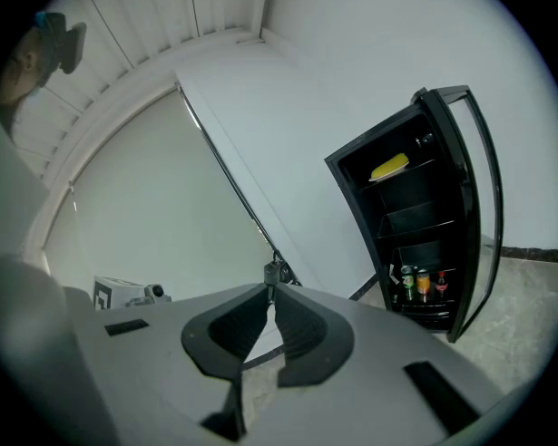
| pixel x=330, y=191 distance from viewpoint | 886 mm. |
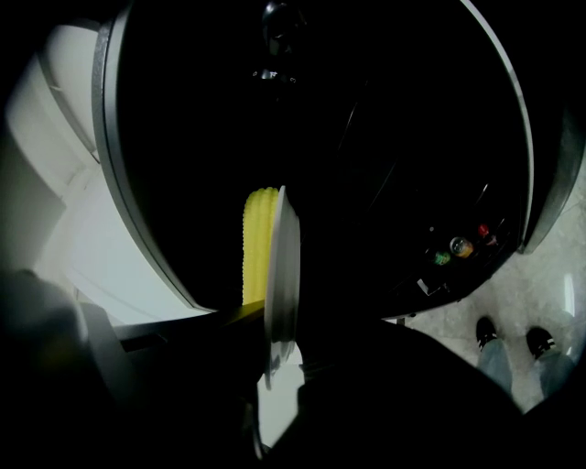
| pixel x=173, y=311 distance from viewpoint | 444 mm. |
